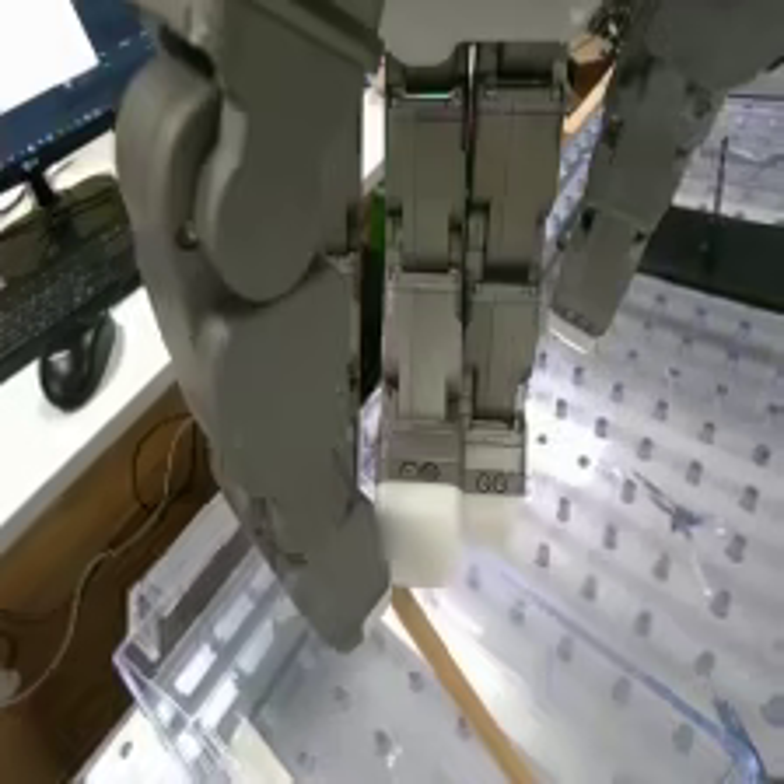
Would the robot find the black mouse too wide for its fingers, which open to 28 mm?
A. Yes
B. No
A
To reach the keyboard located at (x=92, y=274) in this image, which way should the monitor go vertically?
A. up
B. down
B
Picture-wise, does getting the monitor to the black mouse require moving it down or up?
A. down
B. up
A
